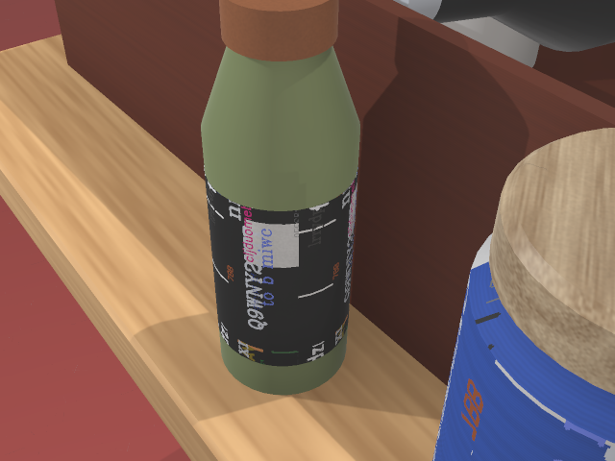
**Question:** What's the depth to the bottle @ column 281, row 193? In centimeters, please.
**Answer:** 21.0

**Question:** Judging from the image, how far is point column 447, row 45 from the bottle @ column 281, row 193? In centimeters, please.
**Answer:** 5.8

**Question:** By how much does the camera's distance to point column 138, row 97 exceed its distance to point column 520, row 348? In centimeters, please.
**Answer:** 25.1

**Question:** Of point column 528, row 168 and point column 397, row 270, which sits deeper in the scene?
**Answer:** point column 397, row 270

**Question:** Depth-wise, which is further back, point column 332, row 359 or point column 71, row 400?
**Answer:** point column 71, row 400

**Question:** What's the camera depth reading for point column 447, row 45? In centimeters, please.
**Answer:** 20.3

